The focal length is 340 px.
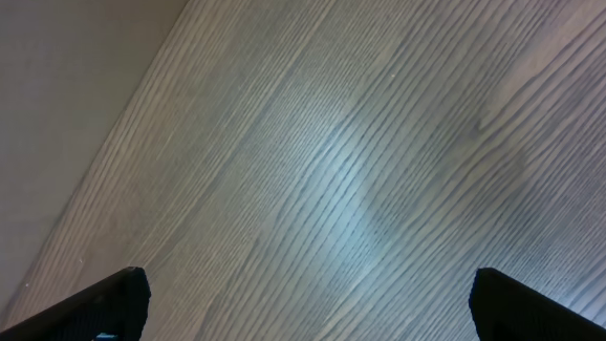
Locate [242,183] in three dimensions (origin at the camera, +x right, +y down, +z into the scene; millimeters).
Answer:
(-73, 15, 412)

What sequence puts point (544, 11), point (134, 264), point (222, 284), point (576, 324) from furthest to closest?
point (134, 264), point (222, 284), point (544, 11), point (576, 324)

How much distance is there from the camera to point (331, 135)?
0.38 m

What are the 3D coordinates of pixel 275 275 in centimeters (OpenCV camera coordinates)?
(-3.3, 12.3, 40.4)

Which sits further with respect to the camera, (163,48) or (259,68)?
(163,48)

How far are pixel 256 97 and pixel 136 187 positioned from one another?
20.3 cm

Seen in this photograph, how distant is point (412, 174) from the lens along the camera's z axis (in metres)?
0.36

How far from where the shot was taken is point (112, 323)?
8.1 cm

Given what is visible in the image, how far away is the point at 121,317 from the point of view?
8.4 centimetres

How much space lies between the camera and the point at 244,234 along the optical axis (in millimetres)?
413

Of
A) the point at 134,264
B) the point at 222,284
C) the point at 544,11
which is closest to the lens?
the point at 544,11

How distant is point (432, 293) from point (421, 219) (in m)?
0.08

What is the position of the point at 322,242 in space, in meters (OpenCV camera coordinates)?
(0.022, 0.082, 0.389)

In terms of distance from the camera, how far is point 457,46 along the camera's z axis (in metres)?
0.35

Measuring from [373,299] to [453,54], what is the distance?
27.5cm

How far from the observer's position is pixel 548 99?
32.8 centimetres

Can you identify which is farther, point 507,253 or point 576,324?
point 507,253

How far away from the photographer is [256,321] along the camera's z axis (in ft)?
1.35

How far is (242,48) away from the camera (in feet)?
1.34

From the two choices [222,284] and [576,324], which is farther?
[222,284]

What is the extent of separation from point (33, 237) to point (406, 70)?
533 mm

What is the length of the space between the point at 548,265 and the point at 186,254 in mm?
403

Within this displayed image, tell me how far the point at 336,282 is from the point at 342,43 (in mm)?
269
